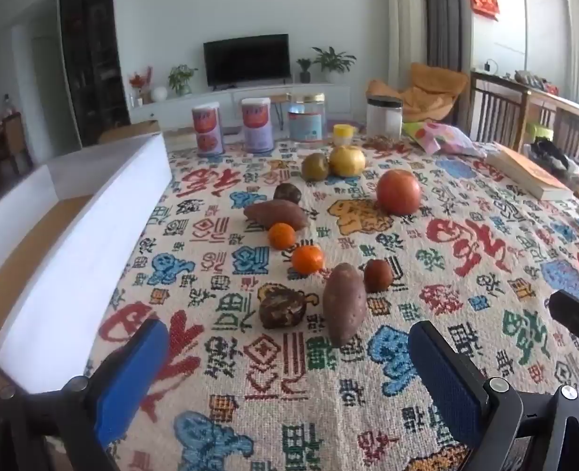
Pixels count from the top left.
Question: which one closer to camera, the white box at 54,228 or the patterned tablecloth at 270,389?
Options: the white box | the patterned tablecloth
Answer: the patterned tablecloth

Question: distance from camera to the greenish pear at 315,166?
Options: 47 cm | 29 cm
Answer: 47 cm

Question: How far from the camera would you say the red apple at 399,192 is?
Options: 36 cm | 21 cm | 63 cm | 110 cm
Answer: 36 cm

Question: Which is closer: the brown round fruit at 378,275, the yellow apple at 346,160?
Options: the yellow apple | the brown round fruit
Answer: the brown round fruit

